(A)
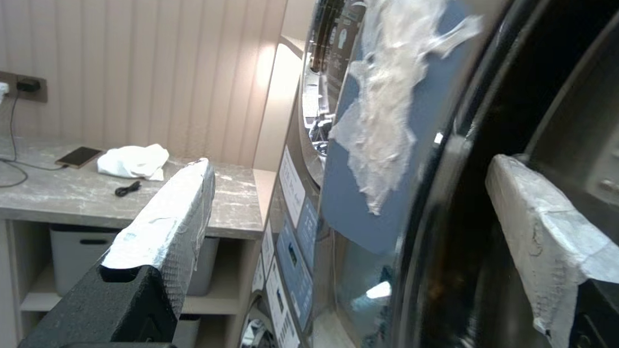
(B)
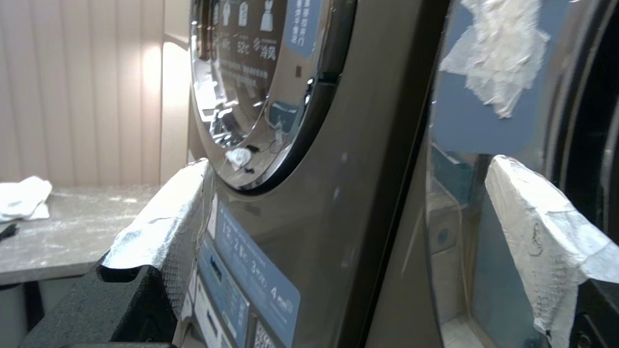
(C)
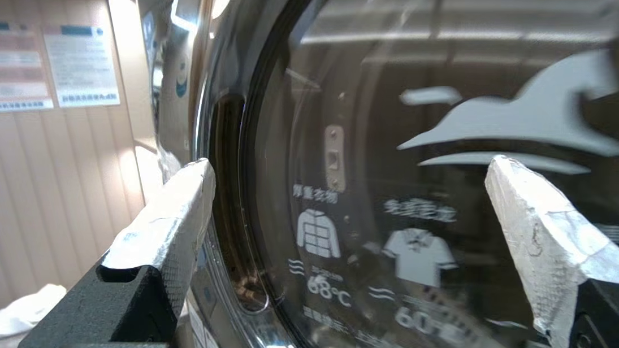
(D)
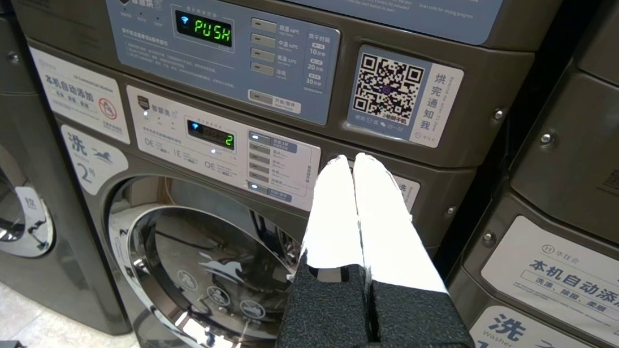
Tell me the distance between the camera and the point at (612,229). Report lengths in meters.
0.32
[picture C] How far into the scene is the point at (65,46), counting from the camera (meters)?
1.41
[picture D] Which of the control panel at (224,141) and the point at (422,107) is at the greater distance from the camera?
control panel at (224,141)
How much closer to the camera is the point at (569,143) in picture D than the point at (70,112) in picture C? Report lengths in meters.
1.13
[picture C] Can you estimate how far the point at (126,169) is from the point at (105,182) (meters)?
0.09
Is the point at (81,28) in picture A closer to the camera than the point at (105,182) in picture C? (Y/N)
Y
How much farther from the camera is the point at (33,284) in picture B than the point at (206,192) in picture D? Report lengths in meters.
0.48
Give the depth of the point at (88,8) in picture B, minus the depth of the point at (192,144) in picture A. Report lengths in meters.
-0.37
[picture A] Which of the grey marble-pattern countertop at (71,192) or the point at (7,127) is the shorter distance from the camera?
grey marble-pattern countertop at (71,192)
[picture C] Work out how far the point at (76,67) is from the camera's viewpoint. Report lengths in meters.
1.44
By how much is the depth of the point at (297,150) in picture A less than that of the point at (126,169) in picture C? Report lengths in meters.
0.74
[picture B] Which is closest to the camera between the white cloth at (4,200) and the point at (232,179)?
point at (232,179)
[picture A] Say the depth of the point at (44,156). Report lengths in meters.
1.31
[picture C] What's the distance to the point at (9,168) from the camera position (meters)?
1.37
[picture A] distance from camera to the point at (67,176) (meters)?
1.25
